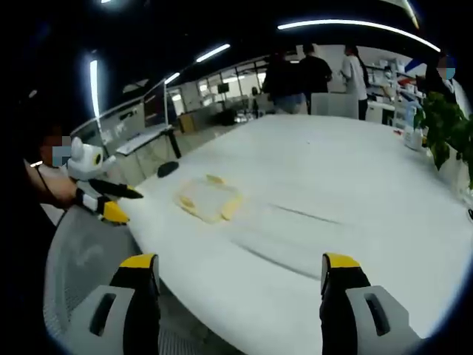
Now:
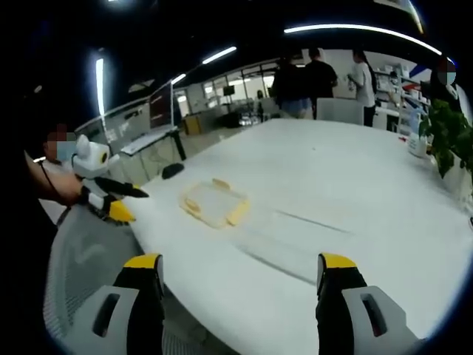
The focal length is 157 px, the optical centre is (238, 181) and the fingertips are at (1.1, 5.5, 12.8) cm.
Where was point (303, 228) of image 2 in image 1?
[298, 221]
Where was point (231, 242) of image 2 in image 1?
[226, 237]
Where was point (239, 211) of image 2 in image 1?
[233, 206]
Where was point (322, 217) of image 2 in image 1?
[317, 211]
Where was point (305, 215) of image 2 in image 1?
[300, 208]
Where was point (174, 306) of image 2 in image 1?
[174, 304]
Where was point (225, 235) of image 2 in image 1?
[219, 230]
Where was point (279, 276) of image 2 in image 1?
[276, 270]
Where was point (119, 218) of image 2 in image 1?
[112, 219]
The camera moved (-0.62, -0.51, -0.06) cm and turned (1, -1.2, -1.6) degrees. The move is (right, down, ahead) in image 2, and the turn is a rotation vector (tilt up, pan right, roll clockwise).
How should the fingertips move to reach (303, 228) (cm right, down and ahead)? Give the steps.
In image 1: (298, 221)
Lens distortion: small
With the camera's turn undone = (298, 221) rotated by (-1, 1.2, 1.6) degrees = (301, 226)
Disparity in x = 301 − 303 = -2 px, too small to triangulate
Depth ≈ 25.3 cm
Right of the camera ≈ 11.5 cm
Down from the camera ≈ 8.3 cm
From the fingertips = (right, down, depth) − fingertips = (11.5, 8.3, 25.3) − (1.1, 5.5, 12.8) = (10.4, 2.8, 12.5) cm
Would the fingertips close on that exact spot? no
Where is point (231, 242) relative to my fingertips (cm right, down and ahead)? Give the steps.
In image 1: (226, 237)
Lens distortion: small
With the camera's turn undone = (226, 237) rotated by (-1, 1.2, 1.6) degrees = (228, 240)
Disparity in x = 228 − 231 = -3 px, too small to triangulate
Depth ≈ 26.0 cm
Right of the camera ≈ -1.3 cm
Down from the camera ≈ 10.6 cm
From the fingertips = (right, down, depth) − fingertips = (-1.3, 10.6, 26.0) − (1.1, 5.5, 12.8) = (-2.4, 5.1, 13.2) cm
Would the fingertips close on that exact spot? no
